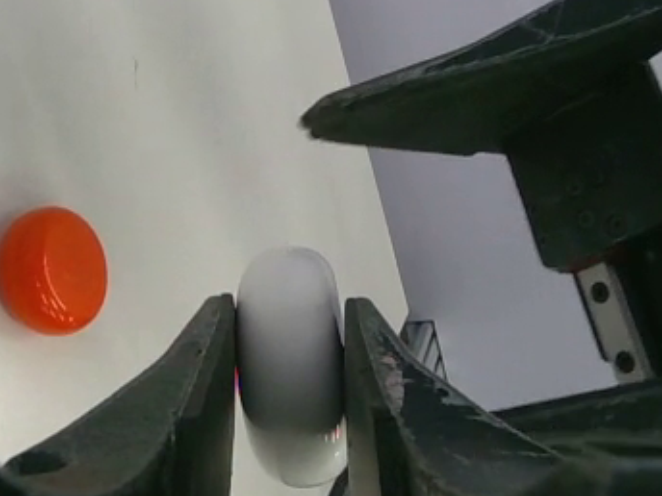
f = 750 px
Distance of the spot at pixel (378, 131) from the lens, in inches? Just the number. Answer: 7.4
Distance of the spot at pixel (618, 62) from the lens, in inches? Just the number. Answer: 7.3
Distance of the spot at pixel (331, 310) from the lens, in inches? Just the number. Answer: 5.7
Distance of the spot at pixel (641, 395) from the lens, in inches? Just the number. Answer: 5.9
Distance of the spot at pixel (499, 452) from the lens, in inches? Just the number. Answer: 3.0
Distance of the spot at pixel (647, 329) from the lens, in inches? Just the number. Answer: 8.1
